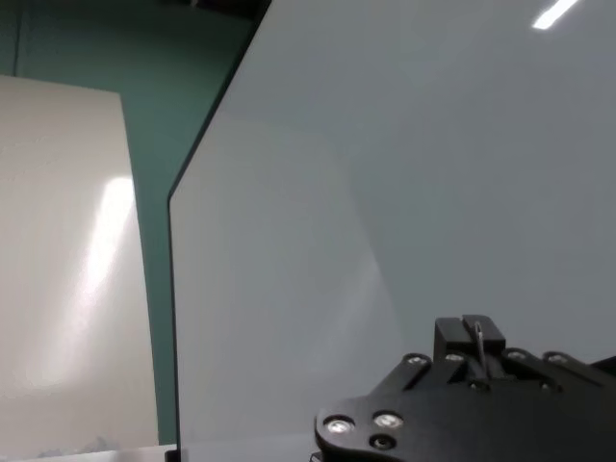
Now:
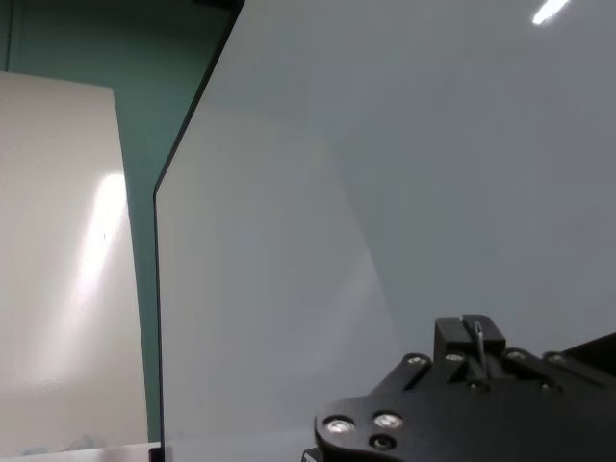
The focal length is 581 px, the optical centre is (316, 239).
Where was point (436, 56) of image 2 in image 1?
[466, 74]
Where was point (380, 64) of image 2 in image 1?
[408, 80]
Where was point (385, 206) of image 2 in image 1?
[414, 215]
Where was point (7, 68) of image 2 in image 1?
[14, 73]
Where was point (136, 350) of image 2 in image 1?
[144, 353]
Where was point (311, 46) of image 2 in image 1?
[336, 60]
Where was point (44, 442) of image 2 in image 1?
[55, 443]
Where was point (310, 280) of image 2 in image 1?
[336, 286]
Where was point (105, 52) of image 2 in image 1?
[111, 57]
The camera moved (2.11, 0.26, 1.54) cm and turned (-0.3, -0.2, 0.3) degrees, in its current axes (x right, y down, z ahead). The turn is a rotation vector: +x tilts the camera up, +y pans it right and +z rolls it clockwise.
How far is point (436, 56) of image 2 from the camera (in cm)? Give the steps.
Same point in image 1: (466, 74)
Lens distortion: small
Without the rotation = (466, 74) rotated by (0.3, 0.2, -0.3) degrees = (468, 70)
Disparity in x = 468 - 436 = 32 px
Pixels from centre = 468 - 316 = 152 px
Depth = (focal length * move right - pixels from centre * move ahead) / disparity = (581 * 2.11 - 152 * 1.54) / 32 = (1225.91 - 234.08) / 32 = 991.83 / 32 = 31.0 cm
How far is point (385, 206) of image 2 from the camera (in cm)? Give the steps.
Same point in image 1: (414, 215)
Lens distortion: small
Without the rotation = (414, 215) rotated by (0.3, 0.2, -0.3) degrees = (416, 211)
Disparity in x = 416 - 385 = 31 px
Pixels from centre = 416 - 316 = 100 px
Depth = (focal length * move right - pixels from centre * move ahead) / disparity = (581 * 2.11 - 100 * 1.54) / 31 = (1225.91 - 154) / 31 = 1071.91 / 31 = 34.6 cm
